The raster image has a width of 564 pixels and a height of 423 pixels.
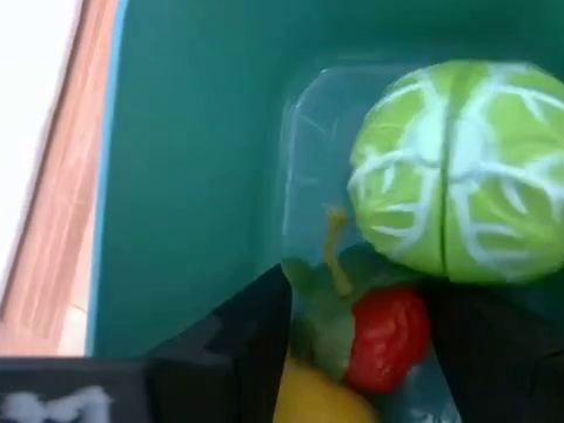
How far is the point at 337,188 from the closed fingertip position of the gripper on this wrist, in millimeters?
29

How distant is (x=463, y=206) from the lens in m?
0.066

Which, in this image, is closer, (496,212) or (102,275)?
(496,212)

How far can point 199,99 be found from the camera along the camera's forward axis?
0.335ft

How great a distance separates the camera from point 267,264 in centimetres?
12.8

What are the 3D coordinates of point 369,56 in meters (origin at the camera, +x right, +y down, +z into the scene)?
(0.028, -0.048, 0.116)

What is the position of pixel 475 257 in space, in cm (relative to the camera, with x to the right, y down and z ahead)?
(3.6, 0.9, 6.8)

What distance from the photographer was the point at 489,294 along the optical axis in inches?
3.04

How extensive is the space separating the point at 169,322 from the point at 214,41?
0.241ft

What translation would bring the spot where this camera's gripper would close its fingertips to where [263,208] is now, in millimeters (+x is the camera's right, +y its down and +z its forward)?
(-27, -20, 20)

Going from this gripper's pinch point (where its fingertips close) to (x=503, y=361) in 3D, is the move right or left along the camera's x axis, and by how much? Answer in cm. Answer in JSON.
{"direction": "right", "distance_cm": 1.7}

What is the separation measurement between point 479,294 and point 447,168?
3.0 cm

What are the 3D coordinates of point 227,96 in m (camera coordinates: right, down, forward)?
(-0.015, -0.032, 0.109)

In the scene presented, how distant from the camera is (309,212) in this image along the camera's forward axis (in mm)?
122

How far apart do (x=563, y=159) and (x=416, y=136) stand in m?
0.025

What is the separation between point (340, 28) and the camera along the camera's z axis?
0.112 m

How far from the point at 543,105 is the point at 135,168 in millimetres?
85

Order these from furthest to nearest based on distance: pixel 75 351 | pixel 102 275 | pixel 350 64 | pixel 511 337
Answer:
1. pixel 75 351
2. pixel 350 64
3. pixel 102 275
4. pixel 511 337

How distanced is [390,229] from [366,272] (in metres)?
0.024

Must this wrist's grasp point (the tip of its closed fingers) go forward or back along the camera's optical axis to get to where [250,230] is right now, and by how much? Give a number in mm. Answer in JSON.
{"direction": "forward", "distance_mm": 18}

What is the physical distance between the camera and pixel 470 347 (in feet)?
0.241

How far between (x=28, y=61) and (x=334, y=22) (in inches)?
5.61

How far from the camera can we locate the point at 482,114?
6.5cm

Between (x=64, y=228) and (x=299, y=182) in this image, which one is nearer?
(x=299, y=182)

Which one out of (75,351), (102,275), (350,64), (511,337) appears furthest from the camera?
(75,351)

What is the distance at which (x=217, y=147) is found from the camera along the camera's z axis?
110mm
